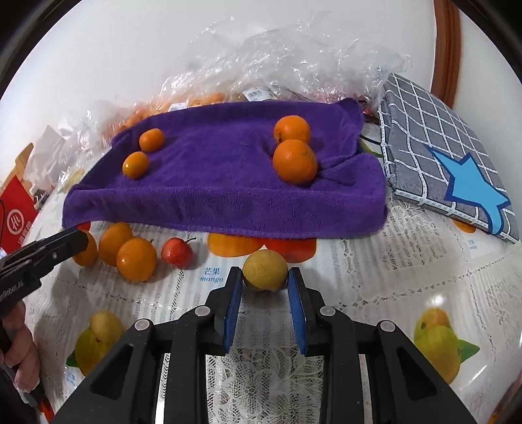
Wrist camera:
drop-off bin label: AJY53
I need the actual distance from the tablecloth seen at 359,261 to the yellow fruit seen at 265,269, not the on-screen one.
71 mm
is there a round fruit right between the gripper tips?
yes, a round yellowish one
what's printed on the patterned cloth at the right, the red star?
it's a blue star, not red
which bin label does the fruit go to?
AJY53
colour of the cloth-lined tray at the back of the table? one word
purple
